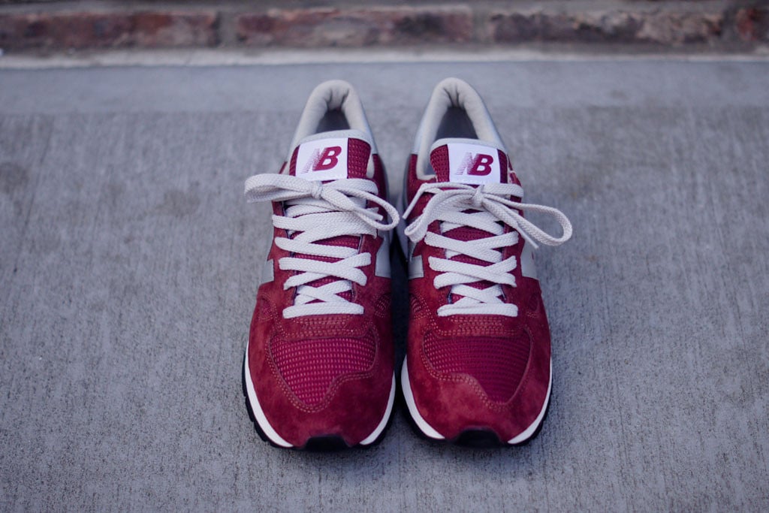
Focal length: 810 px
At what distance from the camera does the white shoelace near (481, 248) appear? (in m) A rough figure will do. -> Maybe 0.61 m.
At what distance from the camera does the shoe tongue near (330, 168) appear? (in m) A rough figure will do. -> Maybe 0.61 m.
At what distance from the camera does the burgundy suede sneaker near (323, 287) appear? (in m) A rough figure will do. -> Maybe 0.59 m.
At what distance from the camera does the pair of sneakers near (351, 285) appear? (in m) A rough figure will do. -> Maybe 0.60 m.
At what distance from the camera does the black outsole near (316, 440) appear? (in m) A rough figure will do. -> Maybe 0.55 m.
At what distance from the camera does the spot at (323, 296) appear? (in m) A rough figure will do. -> Maybe 0.59 m.
